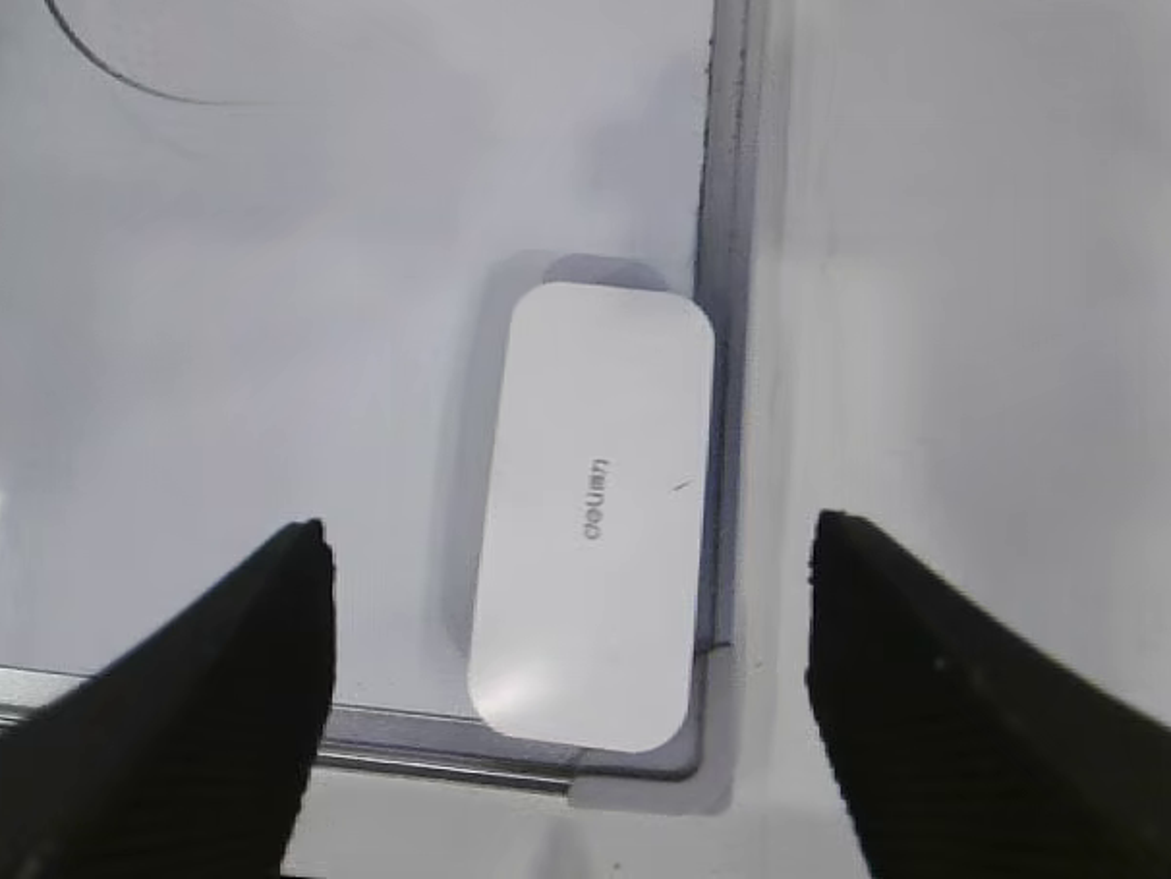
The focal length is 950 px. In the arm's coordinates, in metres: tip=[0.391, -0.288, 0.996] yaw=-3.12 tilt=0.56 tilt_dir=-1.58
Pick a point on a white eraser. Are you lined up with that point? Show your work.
White eraser: at (598, 487)
Where the gripper would land: (550, 541)
Gap right in the picture ≈ 0.014 m
Gap up in the picture ≈ 0.015 m
Picture right, in the arm's axes = (cos(yaw), sin(yaw)) = (cos(-3.12), sin(-3.12)) = (-1.000, -0.022)
Picture up, in the arm's axes = (-sin(yaw), cos(yaw)) = (0.022, -1.000)
Move = gap right × picture right + gap up × picture up = 0.014 × (-1.000, -0.022) + 0.015 × (0.022, -1.000) = (-0.014, -0.015) m
New position = tip + move = (0.391, -0.288) + (-0.014, -0.015) = (0.377, -0.303) m
Distance to move = √((-0.014)² + (-0.015)²) = 0.021 m
Lined up (within 0.02 m)? 0.021 ≥ 0.02, so no
